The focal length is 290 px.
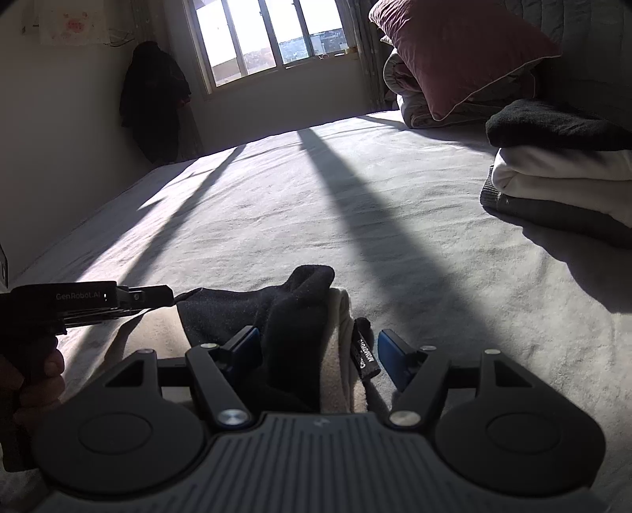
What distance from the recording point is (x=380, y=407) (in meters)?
0.13

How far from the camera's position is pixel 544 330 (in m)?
0.14

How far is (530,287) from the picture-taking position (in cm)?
17.8

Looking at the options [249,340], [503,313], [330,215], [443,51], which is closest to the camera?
[249,340]

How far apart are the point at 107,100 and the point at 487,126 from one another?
2.75 m

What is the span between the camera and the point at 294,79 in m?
2.17

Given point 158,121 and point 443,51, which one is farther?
point 158,121

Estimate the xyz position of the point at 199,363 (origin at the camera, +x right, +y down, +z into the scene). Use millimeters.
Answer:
(-36, 31, 80)

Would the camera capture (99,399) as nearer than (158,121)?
Yes

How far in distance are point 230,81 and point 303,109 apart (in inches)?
29.28

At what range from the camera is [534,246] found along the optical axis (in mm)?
217

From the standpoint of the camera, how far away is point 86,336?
0.858 ft

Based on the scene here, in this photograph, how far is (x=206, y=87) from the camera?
2.21 metres

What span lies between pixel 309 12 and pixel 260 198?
254.2 centimetres

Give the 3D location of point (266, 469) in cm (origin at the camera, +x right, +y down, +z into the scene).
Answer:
(-0.9, 3.5, 4.0)

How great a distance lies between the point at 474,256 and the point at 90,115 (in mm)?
2608

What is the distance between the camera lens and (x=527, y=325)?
0.15 meters

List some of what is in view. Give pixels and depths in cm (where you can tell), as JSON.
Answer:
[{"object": "dark coat", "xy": [151, 99], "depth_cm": 188.9}, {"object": "grey bed sheet", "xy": [355, 189], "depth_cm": 43.4}, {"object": "black label strap", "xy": [365, 351]}]
